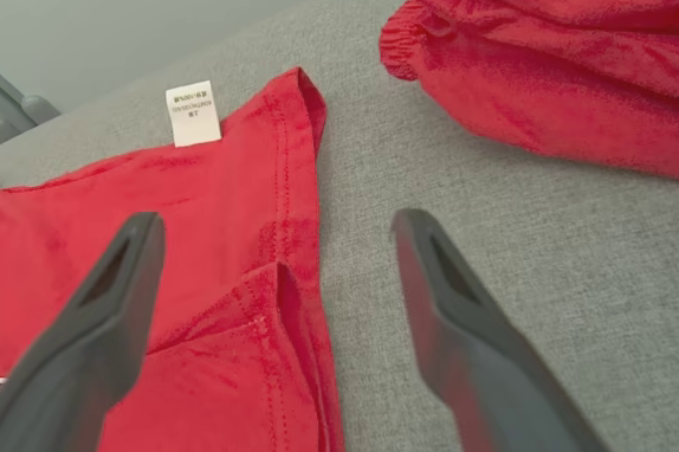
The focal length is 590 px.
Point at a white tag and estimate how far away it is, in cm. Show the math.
Position in the image: (192, 98)
Endpoints: (188, 85), (198, 142)
Apparent span = √((198 - 188)² + (142 - 85)²) = 58 px
Physical span ≈ 2.9 cm
Distance from the camera = focal length × physical span / apparent span = 590 × 2.9 / 58 = 29.5 cm
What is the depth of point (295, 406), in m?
0.181
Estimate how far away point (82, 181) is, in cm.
31.9
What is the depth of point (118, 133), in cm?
36.7
